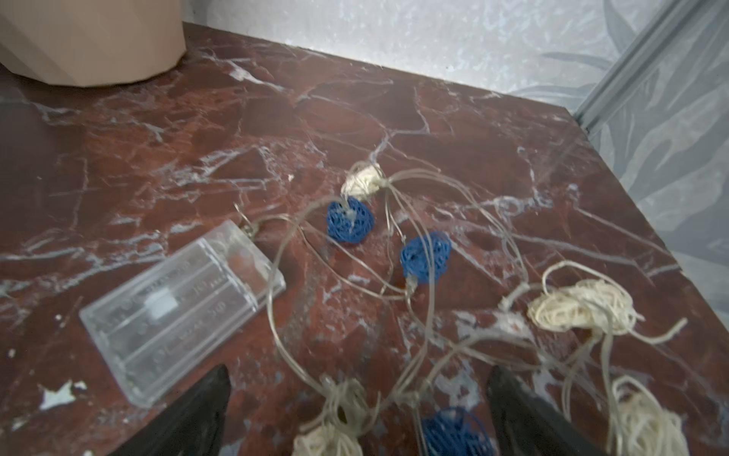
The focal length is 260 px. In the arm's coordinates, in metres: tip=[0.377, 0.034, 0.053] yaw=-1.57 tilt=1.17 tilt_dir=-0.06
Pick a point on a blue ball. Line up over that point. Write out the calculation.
Blue ball: pixel (350, 224)
Spot straight below the gripper: (345, 397)
Offset right in the picture ≈ -0.002 m
Offset up in the picture ≈ 0.088 m
Picture right, in the arm's axes = (cos(yaw), sin(yaw)) = (cos(-1.57), sin(-1.57)) = (0.001, -1.000)
Picture up, in the arm's axes = (-sin(yaw), cos(yaw)) = (1.000, 0.001)
Move = offset right × picture right + offset up × picture up = -0.002 × (0.001, -1.000) + 0.088 × (1.000, 0.001) = (0.088, 0.002) m
New position = tip + move = (0.377, 0.034) + (0.088, 0.002) = (0.465, 0.036) m
Length of the move = √(0.088² + 0.002²) = 0.088 m
Already lined up (within 0.02 m)? 0.088 ≥ 0.02, so no
